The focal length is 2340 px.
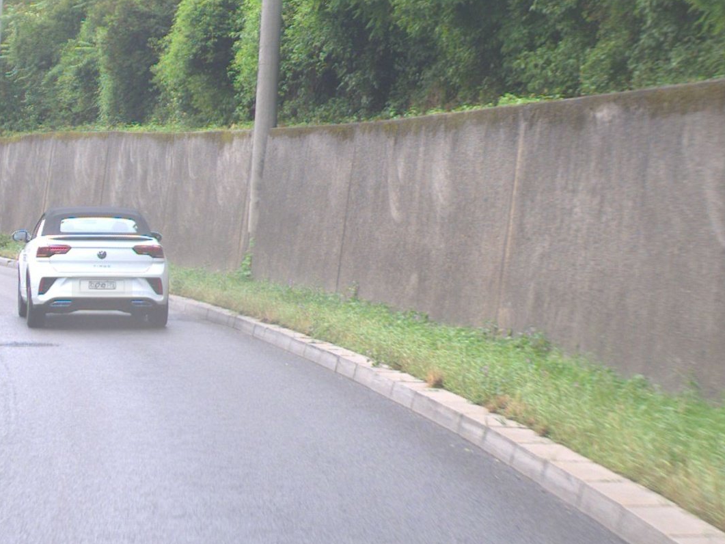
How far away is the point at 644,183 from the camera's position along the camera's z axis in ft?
59.3

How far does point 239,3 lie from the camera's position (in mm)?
44874

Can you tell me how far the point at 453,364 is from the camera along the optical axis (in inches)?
751

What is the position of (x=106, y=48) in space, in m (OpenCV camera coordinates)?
(-7.04, -6.12, 64.30)

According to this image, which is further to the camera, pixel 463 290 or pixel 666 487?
pixel 463 290

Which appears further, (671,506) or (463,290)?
(463,290)

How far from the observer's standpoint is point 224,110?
50.8 meters

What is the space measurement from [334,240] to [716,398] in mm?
17931

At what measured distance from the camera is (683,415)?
14378 mm

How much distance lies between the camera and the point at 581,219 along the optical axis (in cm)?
2011

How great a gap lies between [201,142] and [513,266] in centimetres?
2316

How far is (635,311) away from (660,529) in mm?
7439

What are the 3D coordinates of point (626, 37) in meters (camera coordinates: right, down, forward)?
(3.07, -2.71, 27.32)

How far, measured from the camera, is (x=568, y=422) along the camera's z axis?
1448 centimetres

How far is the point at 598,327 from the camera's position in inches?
746

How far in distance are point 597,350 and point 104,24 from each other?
48.0 m

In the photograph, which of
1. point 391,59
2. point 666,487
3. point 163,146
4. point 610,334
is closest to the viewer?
point 666,487

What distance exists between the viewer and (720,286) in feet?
51.5

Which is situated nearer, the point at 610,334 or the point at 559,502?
the point at 559,502

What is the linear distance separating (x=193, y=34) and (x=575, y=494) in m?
36.4

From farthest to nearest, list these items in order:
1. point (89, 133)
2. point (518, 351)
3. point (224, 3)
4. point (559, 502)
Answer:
point (89, 133) > point (224, 3) > point (518, 351) > point (559, 502)

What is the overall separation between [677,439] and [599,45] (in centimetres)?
1463

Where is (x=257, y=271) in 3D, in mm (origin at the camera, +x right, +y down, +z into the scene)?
(-1651, -7, 36744)
